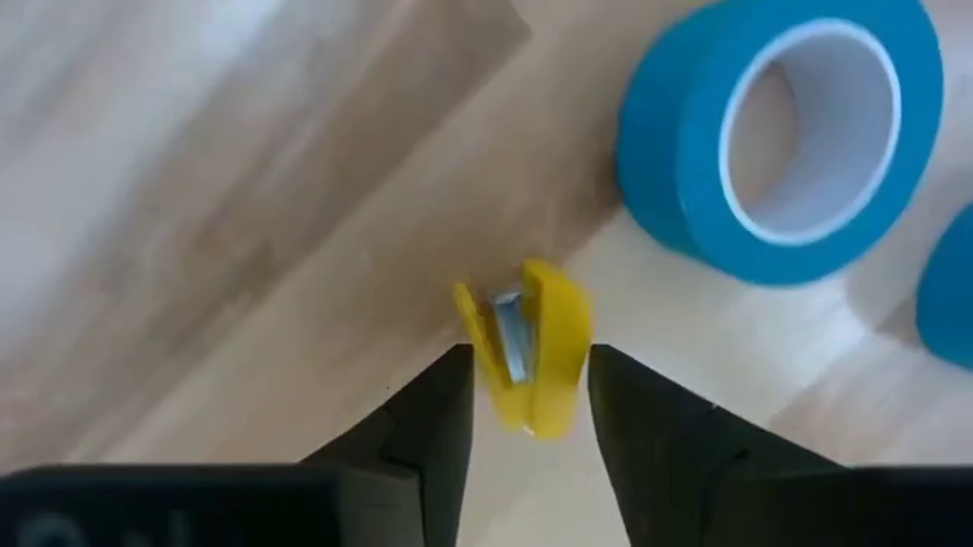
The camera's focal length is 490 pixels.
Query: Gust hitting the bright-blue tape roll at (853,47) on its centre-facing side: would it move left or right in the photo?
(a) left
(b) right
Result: (b)
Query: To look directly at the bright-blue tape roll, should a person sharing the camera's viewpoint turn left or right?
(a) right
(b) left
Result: (a)
